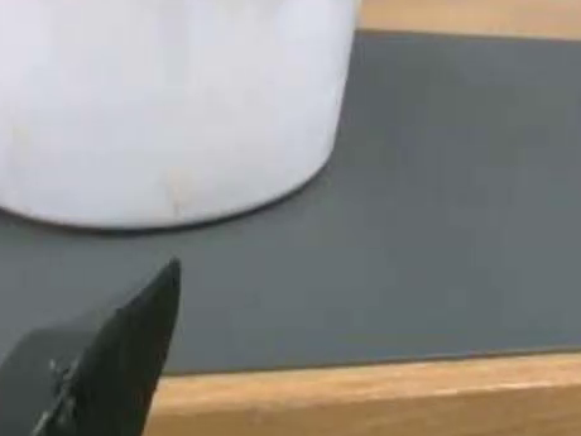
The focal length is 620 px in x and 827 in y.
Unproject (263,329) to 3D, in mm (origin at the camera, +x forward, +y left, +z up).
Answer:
(228, 9, -31)

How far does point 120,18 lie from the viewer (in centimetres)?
24.1

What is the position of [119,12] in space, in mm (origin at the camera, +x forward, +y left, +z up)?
(240, 61, 56)

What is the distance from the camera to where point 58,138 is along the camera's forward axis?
26.3 centimetres

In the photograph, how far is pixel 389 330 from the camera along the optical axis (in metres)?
0.23

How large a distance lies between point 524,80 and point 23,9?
1.183 feet

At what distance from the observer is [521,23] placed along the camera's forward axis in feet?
2.07

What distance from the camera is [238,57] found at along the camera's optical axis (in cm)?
26.2

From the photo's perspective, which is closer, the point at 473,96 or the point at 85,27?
the point at 85,27

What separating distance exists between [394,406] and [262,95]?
0.12 metres

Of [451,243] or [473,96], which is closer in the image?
[451,243]

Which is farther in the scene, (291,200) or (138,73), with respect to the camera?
(291,200)

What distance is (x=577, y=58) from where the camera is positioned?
0.53 meters

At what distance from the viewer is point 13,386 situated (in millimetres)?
92

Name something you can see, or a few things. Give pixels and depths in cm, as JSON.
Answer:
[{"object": "bowl", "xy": [126, 58], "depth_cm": 24.9}]

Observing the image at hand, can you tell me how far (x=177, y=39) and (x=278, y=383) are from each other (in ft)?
0.36

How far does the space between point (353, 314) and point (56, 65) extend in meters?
0.13

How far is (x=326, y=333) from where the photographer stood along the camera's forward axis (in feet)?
0.74
